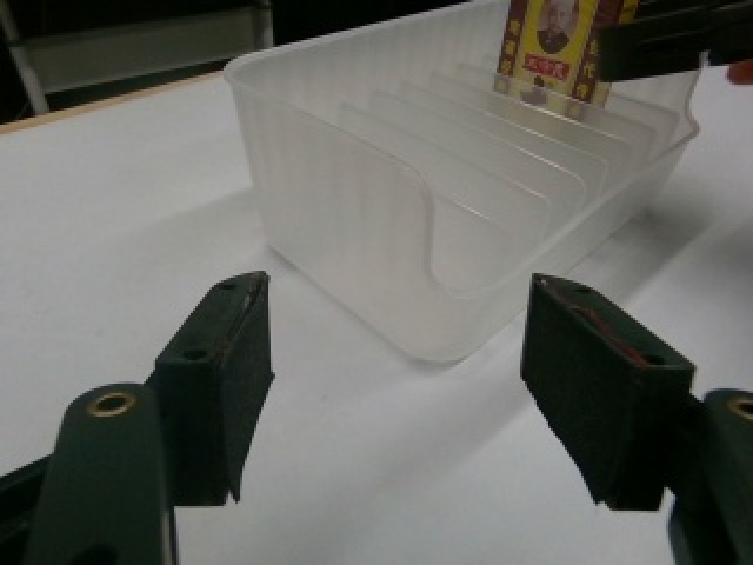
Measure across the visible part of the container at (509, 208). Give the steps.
Actual size ≈ 23.9 cm
Edge pixels: (263, 228), (696, 125)
Size in the image = √((696 − 263)² + (228 − 125)²) = 445 px
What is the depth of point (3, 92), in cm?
138.0
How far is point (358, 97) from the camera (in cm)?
26.8
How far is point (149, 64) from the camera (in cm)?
159.4
